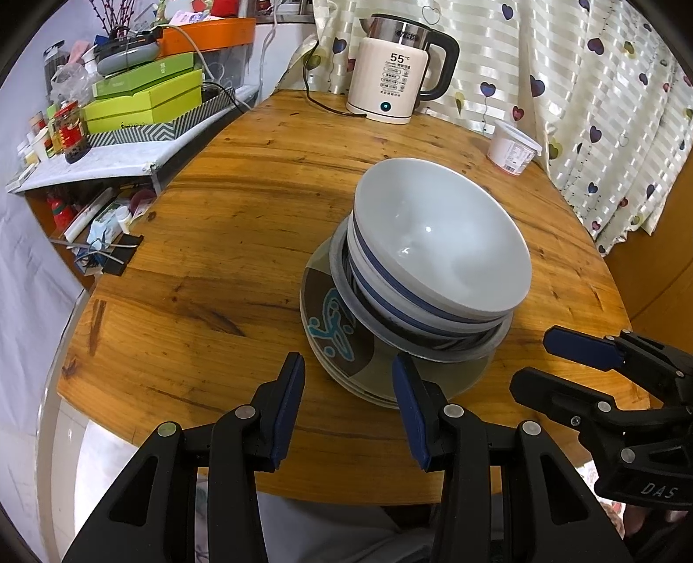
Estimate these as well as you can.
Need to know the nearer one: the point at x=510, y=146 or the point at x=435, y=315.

the point at x=435, y=315

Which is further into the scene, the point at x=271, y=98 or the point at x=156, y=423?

The point at x=271, y=98 is more distant.

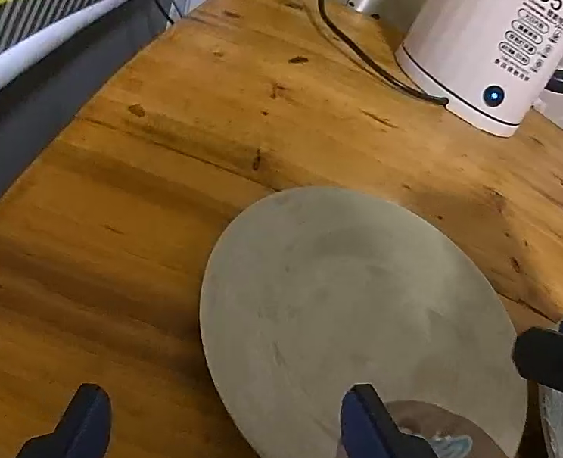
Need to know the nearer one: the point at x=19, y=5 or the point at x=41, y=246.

the point at x=41, y=246

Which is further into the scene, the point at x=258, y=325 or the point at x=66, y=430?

The point at x=258, y=325 is more distant.

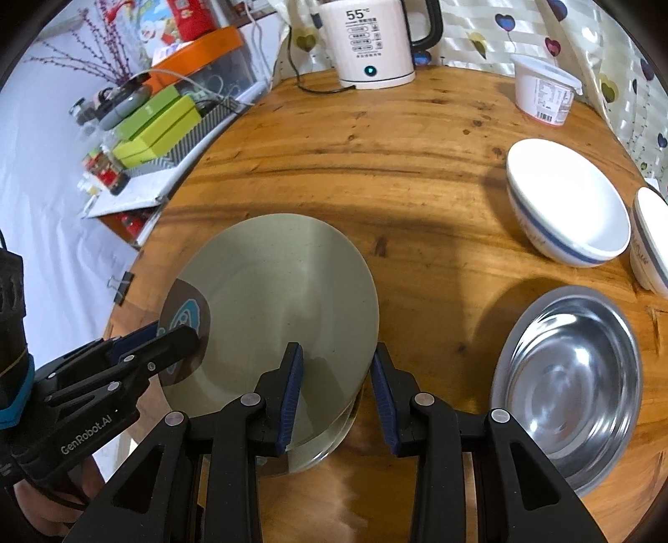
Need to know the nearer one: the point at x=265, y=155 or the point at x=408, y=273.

the point at x=408, y=273

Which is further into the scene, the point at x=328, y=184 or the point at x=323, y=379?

The point at x=328, y=184 is more distant.

